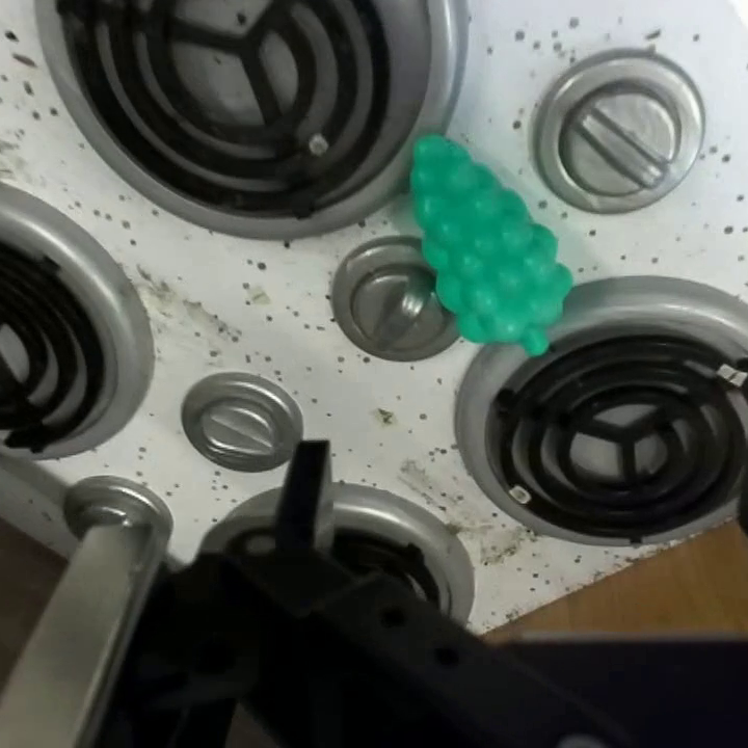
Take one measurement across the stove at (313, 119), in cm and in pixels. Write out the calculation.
Physical size ≈ 12.1 cm
Edges: (75, 119), (447, 119)
Size in pixels = 447 - 75 = 372 px
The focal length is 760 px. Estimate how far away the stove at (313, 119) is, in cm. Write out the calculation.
Depth = focal length * physical size / size in pixels = 760 * 12.1 / 372 = 24.7 cm
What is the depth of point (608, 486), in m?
0.31
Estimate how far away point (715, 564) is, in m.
0.31
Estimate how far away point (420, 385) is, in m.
0.31
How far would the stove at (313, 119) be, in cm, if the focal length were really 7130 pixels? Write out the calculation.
Depth = focal length * physical size / size in pixels = 7130 * 12.1 / 372 = 231.9 cm
